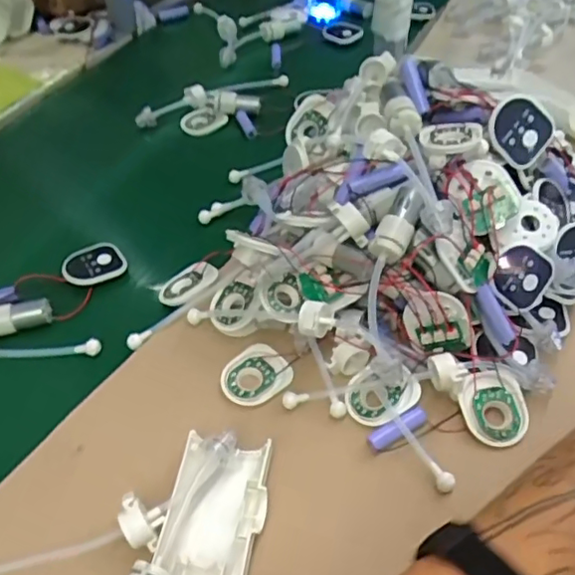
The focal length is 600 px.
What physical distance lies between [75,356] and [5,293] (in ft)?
0.35

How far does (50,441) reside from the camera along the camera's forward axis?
0.45 m

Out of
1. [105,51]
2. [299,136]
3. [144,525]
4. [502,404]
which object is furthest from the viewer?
[105,51]

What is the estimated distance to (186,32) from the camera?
3.364ft

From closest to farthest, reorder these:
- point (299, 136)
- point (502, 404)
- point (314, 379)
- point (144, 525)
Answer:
point (144, 525) < point (502, 404) < point (314, 379) < point (299, 136)

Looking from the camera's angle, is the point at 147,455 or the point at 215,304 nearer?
the point at 147,455

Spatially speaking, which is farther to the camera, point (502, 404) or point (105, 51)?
point (105, 51)

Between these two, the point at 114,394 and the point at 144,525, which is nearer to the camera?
the point at 144,525

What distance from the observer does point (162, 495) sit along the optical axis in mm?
452

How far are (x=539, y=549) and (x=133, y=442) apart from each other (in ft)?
0.99

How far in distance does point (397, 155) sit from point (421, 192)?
3.5 centimetres

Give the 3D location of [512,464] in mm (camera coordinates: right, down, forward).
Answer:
(166, 130, 445)

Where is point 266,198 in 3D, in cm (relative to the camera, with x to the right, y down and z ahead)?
(-1.9, -8.0, 54.2)

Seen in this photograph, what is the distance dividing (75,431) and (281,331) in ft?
0.59

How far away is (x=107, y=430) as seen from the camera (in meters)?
0.46

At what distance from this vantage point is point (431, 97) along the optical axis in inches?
20.03

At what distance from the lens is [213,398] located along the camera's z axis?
49.4 cm

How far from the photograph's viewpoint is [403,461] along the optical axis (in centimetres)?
45.2

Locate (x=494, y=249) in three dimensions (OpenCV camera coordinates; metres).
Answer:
(0.165, -0.030, 0.479)

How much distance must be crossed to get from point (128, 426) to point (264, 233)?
216 mm

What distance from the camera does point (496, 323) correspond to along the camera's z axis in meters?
0.49

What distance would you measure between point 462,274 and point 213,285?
220mm

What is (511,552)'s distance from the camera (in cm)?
27.7
